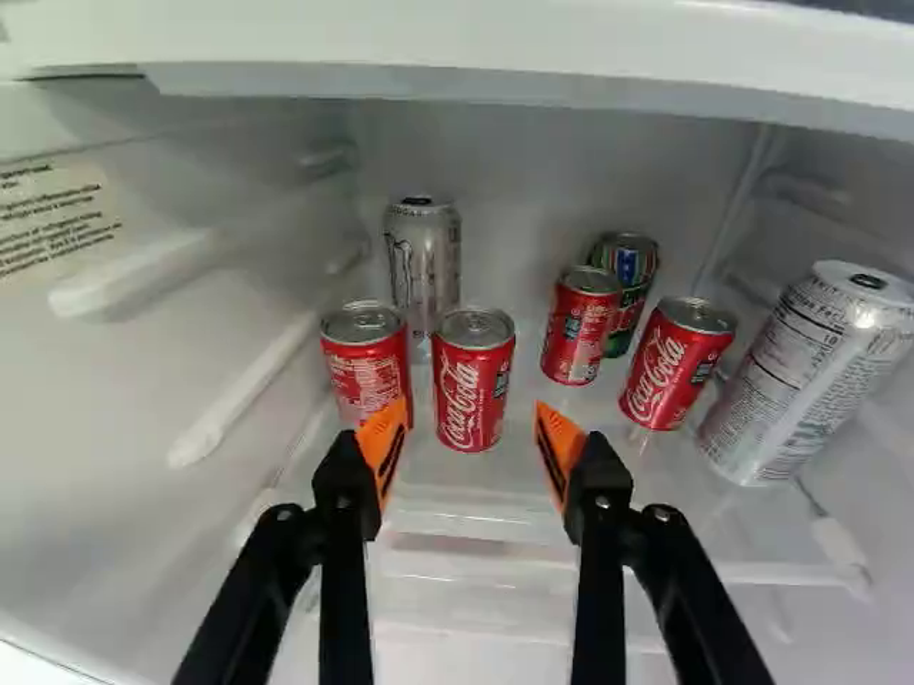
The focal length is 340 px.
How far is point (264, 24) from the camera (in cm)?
7.8
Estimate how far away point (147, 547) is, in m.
0.153
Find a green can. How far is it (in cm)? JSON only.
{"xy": [627, 270], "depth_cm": 30.7}
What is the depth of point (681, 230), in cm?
33.9
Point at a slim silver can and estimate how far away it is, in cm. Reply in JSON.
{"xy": [423, 267], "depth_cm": 28.0}
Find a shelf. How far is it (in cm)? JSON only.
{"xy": [471, 511], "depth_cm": 23.3}
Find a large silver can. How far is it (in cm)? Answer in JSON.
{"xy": [809, 377], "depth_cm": 19.1}
